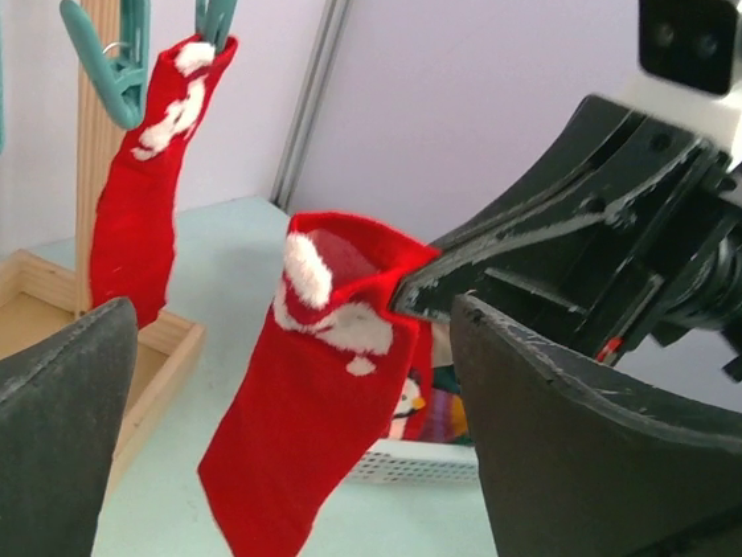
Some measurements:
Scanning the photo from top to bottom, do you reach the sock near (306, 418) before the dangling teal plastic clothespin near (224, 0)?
No.
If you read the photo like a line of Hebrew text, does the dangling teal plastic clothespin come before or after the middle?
After.
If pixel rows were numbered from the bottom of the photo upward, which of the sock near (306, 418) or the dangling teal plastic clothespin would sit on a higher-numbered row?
The dangling teal plastic clothespin.
